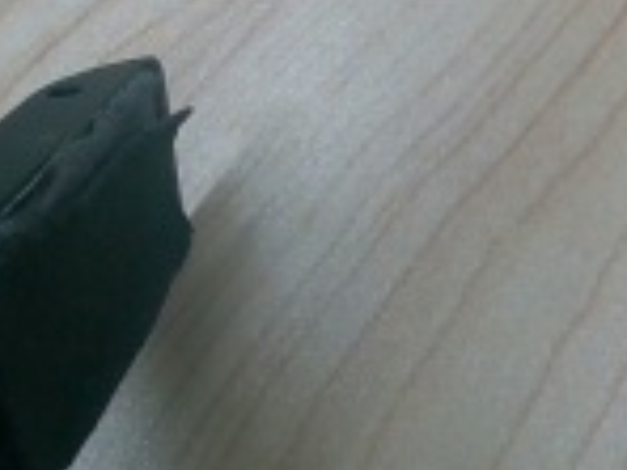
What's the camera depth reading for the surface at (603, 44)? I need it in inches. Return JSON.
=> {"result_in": 4.1}
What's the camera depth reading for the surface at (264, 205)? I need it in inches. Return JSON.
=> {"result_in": 4.2}
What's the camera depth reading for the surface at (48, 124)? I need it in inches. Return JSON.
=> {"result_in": 3.2}
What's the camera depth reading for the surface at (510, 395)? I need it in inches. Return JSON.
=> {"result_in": 3.7}
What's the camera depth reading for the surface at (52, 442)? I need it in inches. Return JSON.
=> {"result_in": 3.0}
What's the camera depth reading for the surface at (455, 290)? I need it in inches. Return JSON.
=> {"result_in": 3.9}
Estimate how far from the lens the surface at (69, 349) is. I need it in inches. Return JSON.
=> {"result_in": 3.0}
